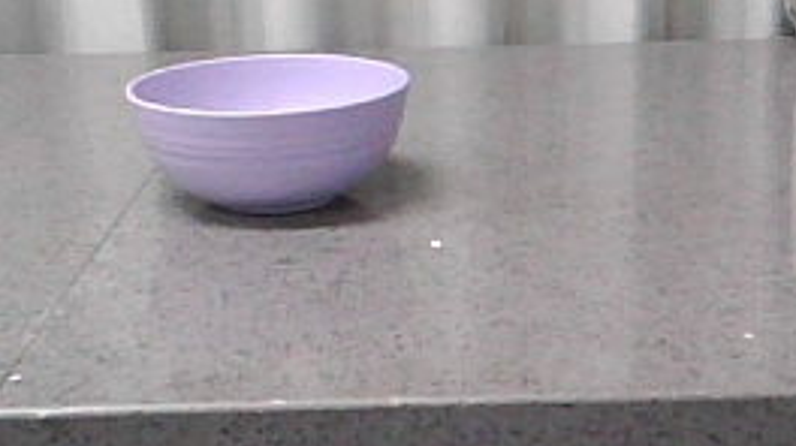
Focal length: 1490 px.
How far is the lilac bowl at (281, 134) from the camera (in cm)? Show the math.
Physical size ≈ 11.6 cm
Edge pixels: (143, 134), (396, 134)
Apparent size = 396 - 143 = 253 px
Distance = focal length × physical size / apparent size = 1490 × 11.6 / 253 = 68.3 cm
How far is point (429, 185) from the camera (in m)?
0.75
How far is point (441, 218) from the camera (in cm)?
69.9
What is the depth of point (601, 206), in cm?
71.5
